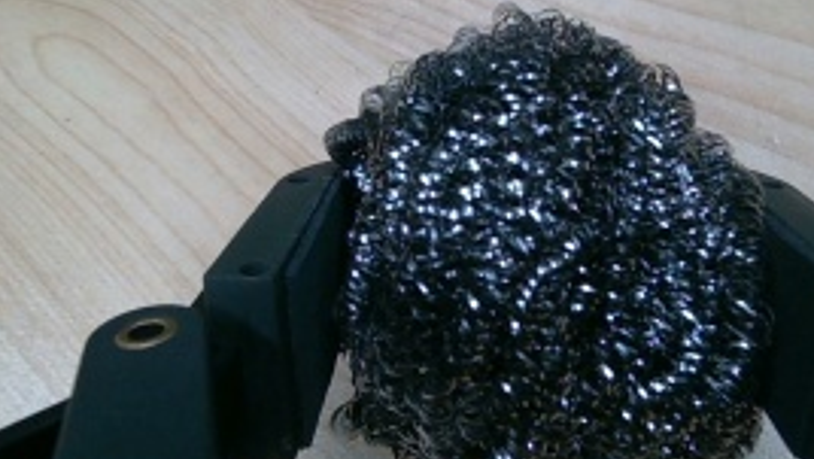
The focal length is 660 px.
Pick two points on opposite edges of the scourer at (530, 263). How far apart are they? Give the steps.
Physical span ≈ 4.8 cm
Opposite edges: (350, 271), (760, 253)
Span in pixels = sqrt((760 - 350)^2 + (271 - 253)^2) = 410 px
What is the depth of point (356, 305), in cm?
7.7
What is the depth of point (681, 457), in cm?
7.4
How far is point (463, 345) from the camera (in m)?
0.070
